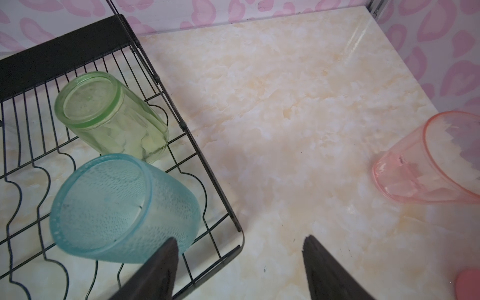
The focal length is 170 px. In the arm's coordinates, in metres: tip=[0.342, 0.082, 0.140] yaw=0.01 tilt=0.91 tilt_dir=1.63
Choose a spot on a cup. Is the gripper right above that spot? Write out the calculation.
Cup: pixel (95, 200)
Where the gripper would land: (245, 241)
Error right in the image ≈ -0.092 m
Error up in the image ≈ 0.023 m
Image right, in the arm's axes = (cos(yaw), sin(yaw)) = (cos(0.01), sin(0.01)) = (1.000, 0.010)
Image up, in the arm's axes = (-sin(yaw), cos(yaw)) = (-0.010, 1.000)
Move = error right · image right + error up · image up = -0.092 · (1.000, 0.010) + 0.023 · (-0.010, 1.000) = (-0.092, 0.022) m
New position = tip + move = (0.342, 0.082) + (-0.092, 0.022) = (0.250, 0.104) m
Length of the move = √((-0.092)² + 0.022²) = 0.095 m
Lined up (within 0.02 m)? 0.095 ≥ 0.02, so no
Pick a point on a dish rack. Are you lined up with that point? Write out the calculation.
Dish rack: pixel (44, 151)
Where the gripper would land: (245, 241)
Error right in the image ≈ -0.312 m
Error up in the image ≈ 0.112 m
Image right, in the arm's axes = (cos(yaw), sin(yaw)) = (cos(0.01), sin(0.01)) = (1.000, 0.010)
Image up, in the arm's axes = (-sin(yaw), cos(yaw)) = (-0.010, 1.000)
Move = error right · image right + error up · image up = -0.312 · (1.000, 0.010) + 0.112 · (-0.010, 1.000) = (-0.313, 0.109) m
New position = tip + move = (0.342, 0.082) + (-0.313, 0.109) = (0.029, 0.191) m
Length of the move = √((-0.313)² + 0.109²) = 0.331 m
Lined up (within 0.02 m)? 0.331 ≥ 0.02, so no
